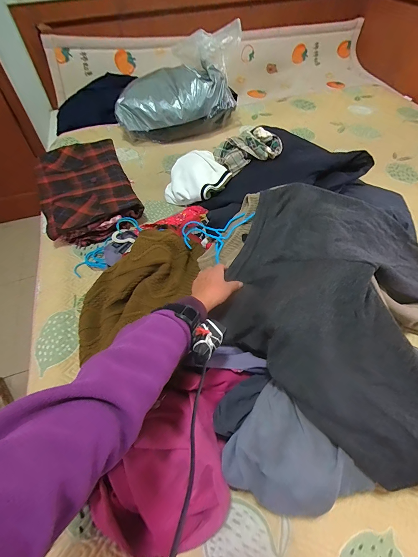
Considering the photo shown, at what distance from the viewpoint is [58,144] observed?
4.349 feet

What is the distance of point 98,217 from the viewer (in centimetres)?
87.3

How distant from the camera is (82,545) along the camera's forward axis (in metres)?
0.458

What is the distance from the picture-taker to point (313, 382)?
0.441 m

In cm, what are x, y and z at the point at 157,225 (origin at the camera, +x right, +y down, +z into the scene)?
(-15.8, -16.2, 84.5)

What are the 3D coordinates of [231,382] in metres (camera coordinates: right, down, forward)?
(0.042, 0.196, 0.518)

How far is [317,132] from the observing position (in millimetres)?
1327

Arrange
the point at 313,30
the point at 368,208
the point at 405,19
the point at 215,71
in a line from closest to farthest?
the point at 368,208 < the point at 215,71 < the point at 405,19 < the point at 313,30

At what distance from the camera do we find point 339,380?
17.37 inches

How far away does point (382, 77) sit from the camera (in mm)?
1702

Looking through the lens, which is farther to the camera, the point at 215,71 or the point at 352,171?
the point at 215,71

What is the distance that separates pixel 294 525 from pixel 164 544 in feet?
0.741

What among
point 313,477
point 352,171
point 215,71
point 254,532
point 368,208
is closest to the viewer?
point 313,477

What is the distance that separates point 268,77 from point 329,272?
1.846 m

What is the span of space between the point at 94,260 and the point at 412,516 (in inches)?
36.45

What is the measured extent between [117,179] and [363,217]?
0.824 metres

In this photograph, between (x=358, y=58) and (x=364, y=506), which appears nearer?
(x=364, y=506)

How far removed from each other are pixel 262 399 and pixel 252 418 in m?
0.035

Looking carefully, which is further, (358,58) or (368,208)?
(358,58)

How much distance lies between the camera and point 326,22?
172.2cm

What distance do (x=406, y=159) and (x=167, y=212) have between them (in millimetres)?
1053

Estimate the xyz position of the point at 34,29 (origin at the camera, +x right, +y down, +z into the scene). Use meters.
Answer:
(-0.830, -1.185, 1.310)

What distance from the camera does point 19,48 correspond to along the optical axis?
132.1cm
